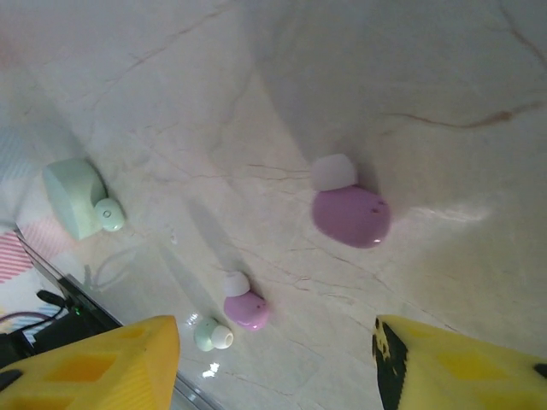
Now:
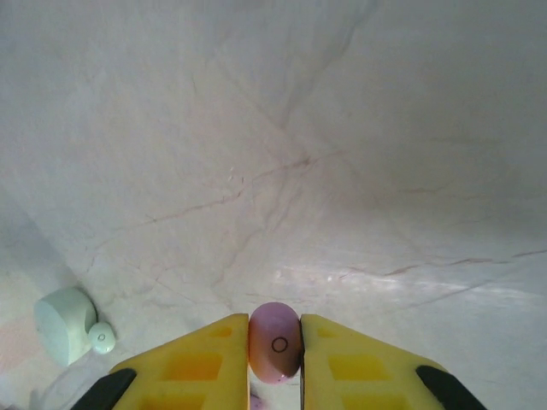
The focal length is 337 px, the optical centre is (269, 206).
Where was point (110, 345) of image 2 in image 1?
[118, 224]
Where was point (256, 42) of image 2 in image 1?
out of view
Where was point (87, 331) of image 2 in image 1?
[93, 206]
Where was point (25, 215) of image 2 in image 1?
[29, 73]
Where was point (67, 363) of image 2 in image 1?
[78, 237]
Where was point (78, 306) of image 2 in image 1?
[82, 177]
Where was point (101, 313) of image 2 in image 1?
[110, 190]
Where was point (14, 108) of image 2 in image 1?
out of view
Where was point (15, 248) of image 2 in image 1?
[32, 115]
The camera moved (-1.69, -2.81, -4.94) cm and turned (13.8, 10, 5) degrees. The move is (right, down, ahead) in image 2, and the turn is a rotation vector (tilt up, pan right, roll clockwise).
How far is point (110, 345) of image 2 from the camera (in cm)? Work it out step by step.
Match in image 1: (118, 224)
Lens distortion: small
With the camera's turn undone = (118, 224) rotated by (-13.8, -10, -5) degrees = (36, 333)
Shift in x = 36 − 110 = -74 px
Pixels from centre = 36 − 269 = -233 px
Depth = (focal length × move right − pixels from centre × move ahead) ÷ shift = (337 × (-1.69) − (-233) × (-4.94)) ÷ (-74) = (-569.53 − 1151.02) ÷ (-74) = -1720.55 ÷ (-74) = 23.3 cm
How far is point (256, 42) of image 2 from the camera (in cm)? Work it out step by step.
Match in image 1: out of view, so can't triangulate
Depth by eye ≈ 12.5 cm
